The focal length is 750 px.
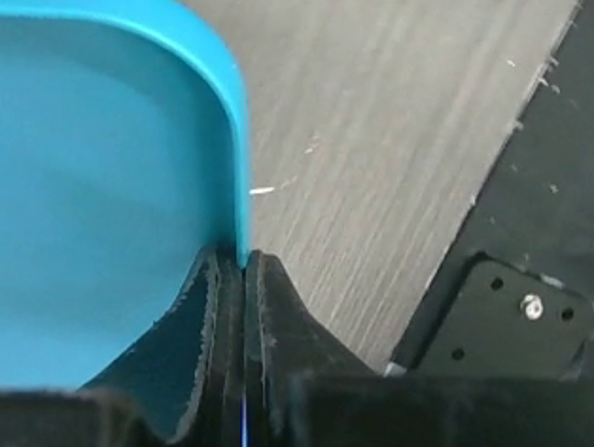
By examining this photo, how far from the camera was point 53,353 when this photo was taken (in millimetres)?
178

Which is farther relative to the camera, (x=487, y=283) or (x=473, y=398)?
(x=487, y=283)

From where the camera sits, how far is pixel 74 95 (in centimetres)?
12.3

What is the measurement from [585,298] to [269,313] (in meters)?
0.309

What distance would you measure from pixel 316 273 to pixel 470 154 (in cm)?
9.2

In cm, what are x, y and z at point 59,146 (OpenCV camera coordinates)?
(-4.3, -1.4, 13.3)

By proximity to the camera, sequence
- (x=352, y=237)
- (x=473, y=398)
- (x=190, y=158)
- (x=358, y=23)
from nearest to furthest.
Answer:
1. (x=473, y=398)
2. (x=190, y=158)
3. (x=358, y=23)
4. (x=352, y=237)

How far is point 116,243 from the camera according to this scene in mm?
151

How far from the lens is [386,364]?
1.247ft

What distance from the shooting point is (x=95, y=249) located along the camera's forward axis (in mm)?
153

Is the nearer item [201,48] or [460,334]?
[201,48]

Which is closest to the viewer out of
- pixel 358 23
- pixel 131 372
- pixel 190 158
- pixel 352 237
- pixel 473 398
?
pixel 473 398

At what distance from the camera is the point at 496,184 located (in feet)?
1.172

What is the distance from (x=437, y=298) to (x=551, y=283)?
0.056 metres

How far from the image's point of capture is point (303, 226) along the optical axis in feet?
1.164

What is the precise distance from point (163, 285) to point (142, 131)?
0.140 ft

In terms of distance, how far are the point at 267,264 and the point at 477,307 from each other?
0.856ft

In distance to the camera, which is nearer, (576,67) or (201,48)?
(201,48)

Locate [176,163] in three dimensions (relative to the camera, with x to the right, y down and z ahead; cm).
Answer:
(-2.2, -1.1, 13.4)

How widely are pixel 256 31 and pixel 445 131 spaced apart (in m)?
0.099

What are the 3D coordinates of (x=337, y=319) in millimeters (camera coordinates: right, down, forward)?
(19, 46, 370)

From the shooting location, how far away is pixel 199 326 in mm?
101

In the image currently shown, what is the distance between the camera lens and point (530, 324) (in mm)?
380
